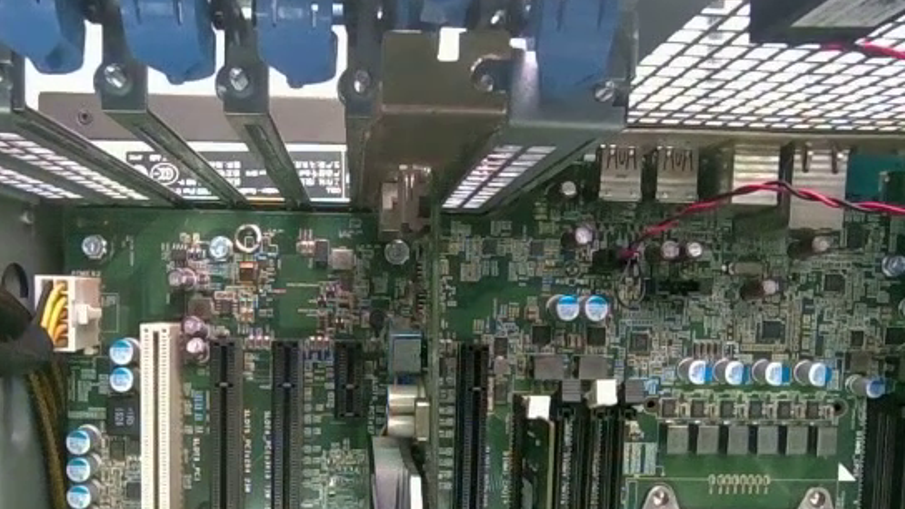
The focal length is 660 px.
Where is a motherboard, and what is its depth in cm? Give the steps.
Location: (633, 408)
Opposite edges: (70, 382), (893, 443)
Apparent size = √((893 - 70)² + (443 - 382)²) = 825 px
Physical size ≈ 28.1 cm
Depth = focal length · physical size / apparent size = 660 · 28.1 / 825 = 22.5 cm
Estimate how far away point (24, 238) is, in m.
0.203
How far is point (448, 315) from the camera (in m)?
0.221
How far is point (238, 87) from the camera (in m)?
0.108
